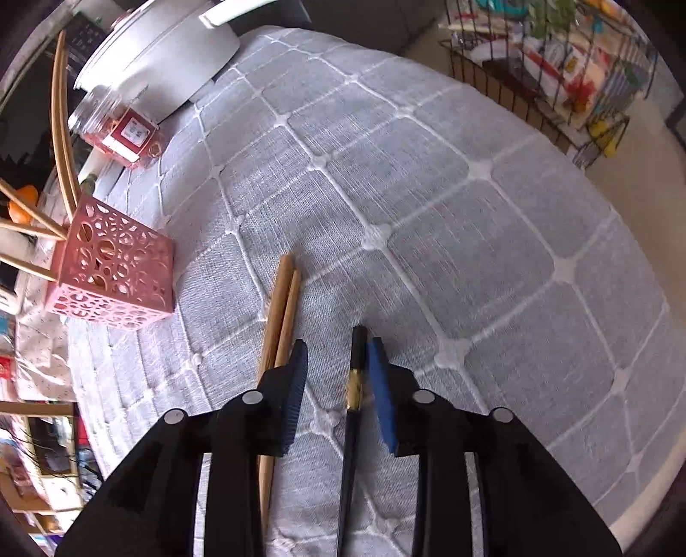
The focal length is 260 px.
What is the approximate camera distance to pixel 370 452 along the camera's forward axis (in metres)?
0.109

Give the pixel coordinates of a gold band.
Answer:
(356, 373)

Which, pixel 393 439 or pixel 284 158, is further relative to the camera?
pixel 284 158

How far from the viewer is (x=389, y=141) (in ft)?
0.479

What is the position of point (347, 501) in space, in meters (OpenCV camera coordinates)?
(0.005, 0.110, 0.100)

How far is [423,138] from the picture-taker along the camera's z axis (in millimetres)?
139

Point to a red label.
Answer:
(124, 129)

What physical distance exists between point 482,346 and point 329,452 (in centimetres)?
9.1

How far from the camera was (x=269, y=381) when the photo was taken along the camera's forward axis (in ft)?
0.287

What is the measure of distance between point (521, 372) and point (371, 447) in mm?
79

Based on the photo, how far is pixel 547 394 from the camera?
0.279ft

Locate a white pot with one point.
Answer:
[163, 56]

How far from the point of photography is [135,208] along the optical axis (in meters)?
0.236

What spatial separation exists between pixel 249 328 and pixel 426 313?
0.320ft

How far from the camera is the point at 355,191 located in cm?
14.5

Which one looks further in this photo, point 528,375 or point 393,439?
point 528,375

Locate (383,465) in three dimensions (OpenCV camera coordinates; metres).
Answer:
(0.021, 0.088, 0.104)

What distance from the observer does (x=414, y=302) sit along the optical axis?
120mm

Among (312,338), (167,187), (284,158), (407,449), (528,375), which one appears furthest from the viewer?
(167,187)

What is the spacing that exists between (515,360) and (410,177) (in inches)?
4.31
